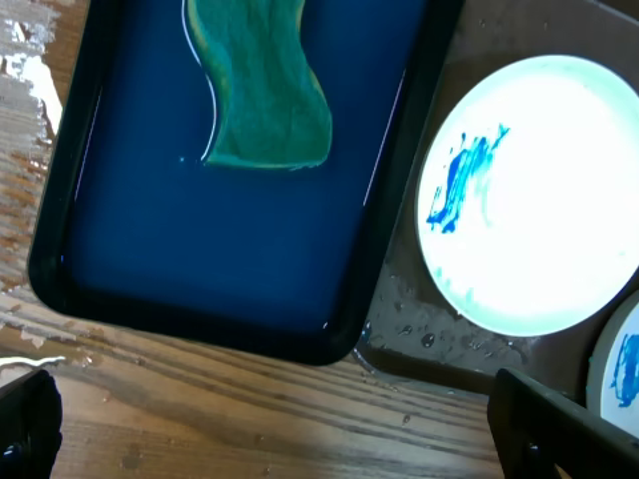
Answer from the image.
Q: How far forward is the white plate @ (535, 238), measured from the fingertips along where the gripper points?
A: About 20.6 cm
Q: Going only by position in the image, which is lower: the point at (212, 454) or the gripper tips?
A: The point at (212, 454)
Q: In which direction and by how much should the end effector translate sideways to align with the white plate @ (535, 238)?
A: Right 18.7 cm
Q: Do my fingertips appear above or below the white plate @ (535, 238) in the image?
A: Below
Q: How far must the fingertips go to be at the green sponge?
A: About 17.3 cm
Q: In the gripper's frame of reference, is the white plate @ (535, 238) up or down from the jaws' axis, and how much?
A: Down 6.2 cm
